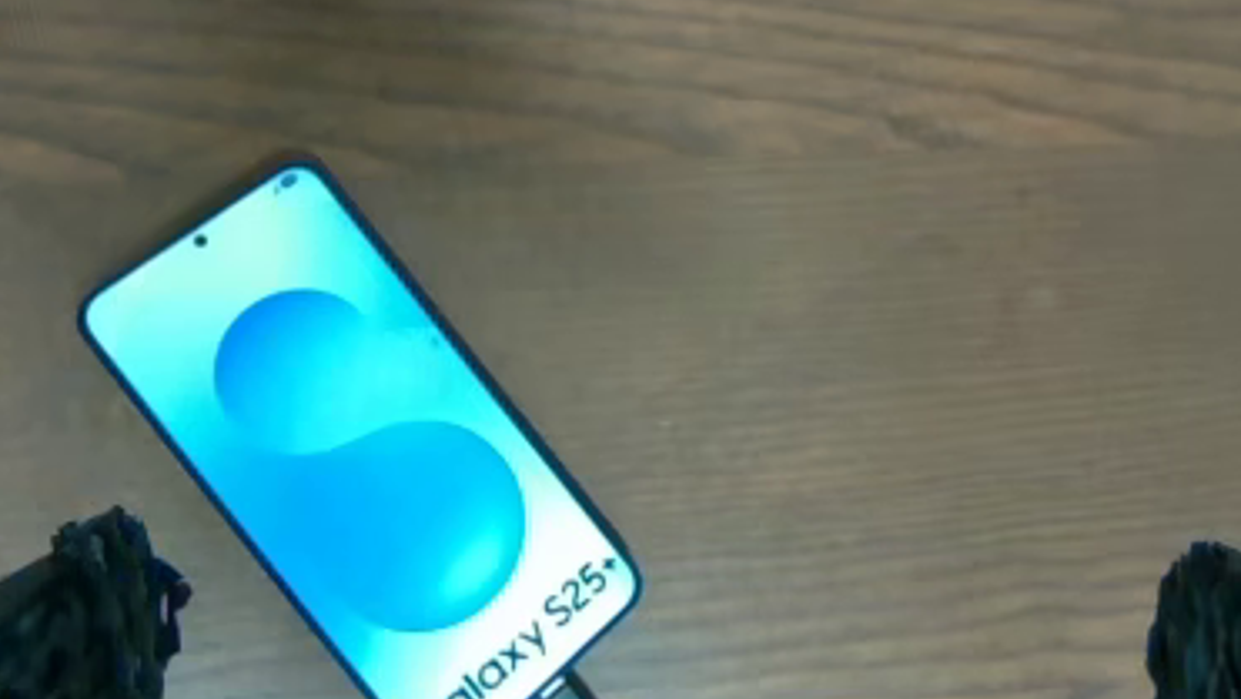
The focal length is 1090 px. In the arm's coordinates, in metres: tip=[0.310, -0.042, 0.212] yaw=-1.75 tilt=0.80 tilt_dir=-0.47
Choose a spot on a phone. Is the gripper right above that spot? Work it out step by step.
Phone: pixel (426, 533)
Spot straight below the gripper: (429, 572)
Offset right in the image ~ -0.002 m
Offset up in the image ~ 0.010 m
Image right, in the arm's axes = (cos(yaw), sin(yaw)) = (cos(-1.75), sin(-1.75)) = (-0.178, -0.984)
Image up, in the arm's axes = (-sin(yaw), cos(yaw)) = (0.984, -0.178)
Move = offset right * image right + offset up * image up = -0.002 * (-0.178, -0.984) + 0.010 * (0.984, -0.178) = (0.010, 0.000) m
Target = tip + move = (0.310, -0.042) + (0.010, 0.000) = (0.320, -0.042) m
Distance to move = sqrt(0.010**2 + 0.000**2) = 0.010 m
Lined up (within 0.02 m)? 0.010 < 0.02, so yes
